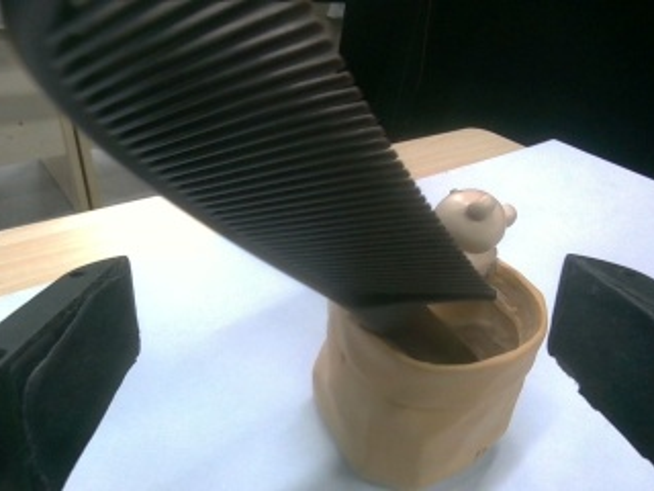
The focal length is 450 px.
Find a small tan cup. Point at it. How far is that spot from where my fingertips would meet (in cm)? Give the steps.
Where the fingertips would meet: pixel (334, 275), depth ≈ 11.4 cm
Small tan cup: pixel (415, 414), depth ≈ 14.2 cm
Forward = object depth - fingertip depth = 14.2 - 11.4 = 2.8 cm
Right of the fingertips ≈ 2.9 cm
Down from the fingertips ≈ 4.6 cm
Distance = √(forward² + right² + down²) = √(2.8² + 2.9² + 4.6²) = 6.1 cm
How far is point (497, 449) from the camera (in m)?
0.195
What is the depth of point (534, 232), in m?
0.349
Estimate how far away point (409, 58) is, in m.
1.310
